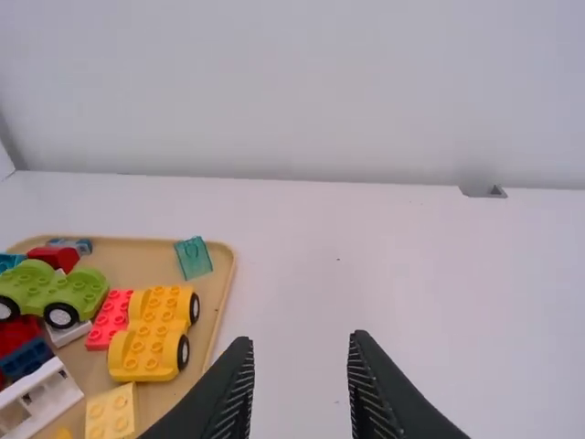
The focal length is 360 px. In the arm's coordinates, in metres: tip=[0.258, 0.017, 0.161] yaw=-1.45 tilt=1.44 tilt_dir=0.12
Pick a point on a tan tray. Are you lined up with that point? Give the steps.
Tan tray: at (136, 261)
Where the gripper would land, going straight down: below the picture
Error right in the picture ≈ -0.188 m
Error up in the picture ≈ 0.258 m
Picture right, in the arm's axes = (cos(yaw), sin(yaw)) = (cos(-1.45), sin(-1.45)) = (0.121, -0.993)
Picture up, in the arm's axes = (-sin(yaw), cos(yaw)) = (0.993, 0.121)
Move = error right * picture right + error up * picture up = -0.188 * (0.121, -0.993) + 0.258 * (0.993, 0.121) = (0.233, 0.218) m
New position = tip + move = (0.258, 0.017) + (0.233, 0.218) = (0.491, 0.235) m
Length of the move = sqrt(0.233^2 + 0.218^2) = 0.319 m
Lined up (within 0.02 m)? 0.319 >= 0.02, so no
